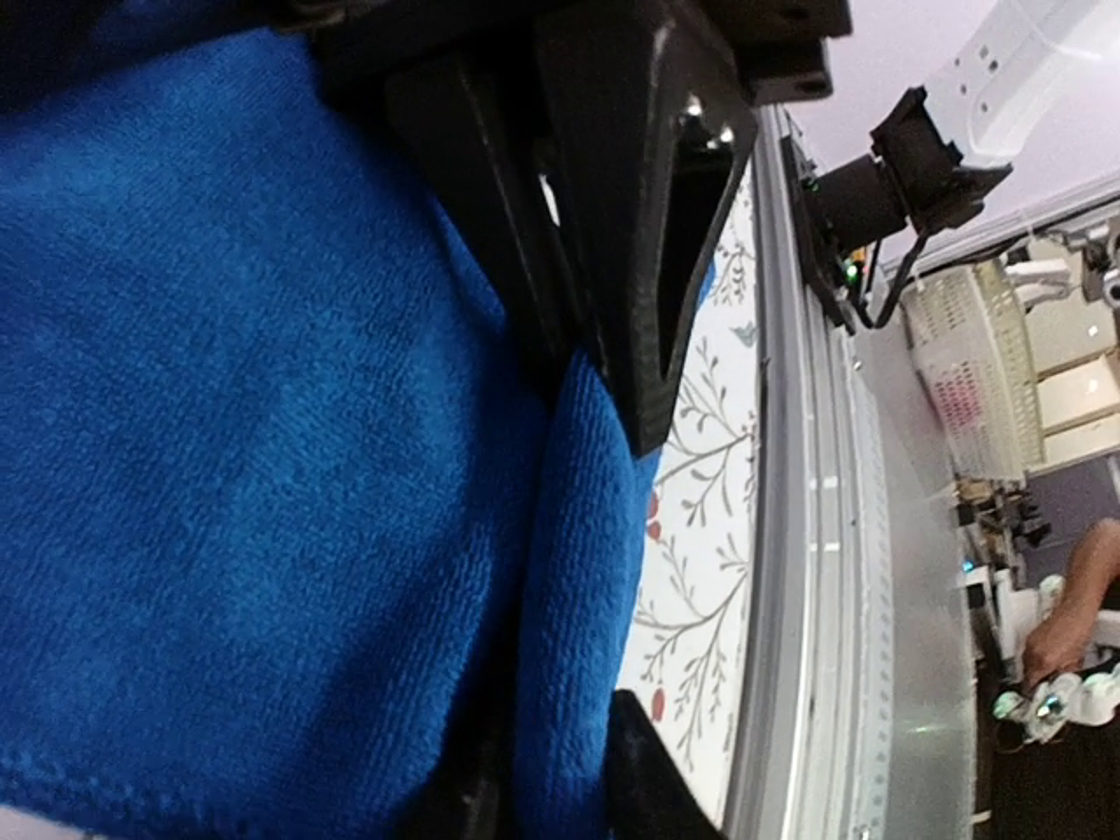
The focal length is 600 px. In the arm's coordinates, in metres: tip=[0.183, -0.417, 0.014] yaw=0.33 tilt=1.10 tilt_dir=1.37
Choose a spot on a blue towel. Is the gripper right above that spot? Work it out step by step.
Blue towel: pixel (289, 482)
Where the gripper would land: (536, 711)
Gap right in the image ≈ -0.048 m
Gap up in the image ≈ 0.031 m
Image right, in the arm's axes = (cos(yaw), sin(yaw)) = (cos(0.33), sin(0.33)) = (0.946, 0.324)
Image up, in the arm's axes = (-sin(yaw), cos(yaw)) = (-0.324, 0.946)
Move = gap right × image right + gap up × image up = -0.048 × (0.946, 0.324) + 0.031 × (-0.324, 0.946) = (-0.055, 0.014) m
Target = tip + move = (0.183, -0.417) + (-0.055, 0.014) = (0.128, -0.403) m
Distance to move = √((-0.055)² + 0.014²) = 0.057 m
Lined up (within 0.02 m)? 0.057 ≥ 0.02, so no
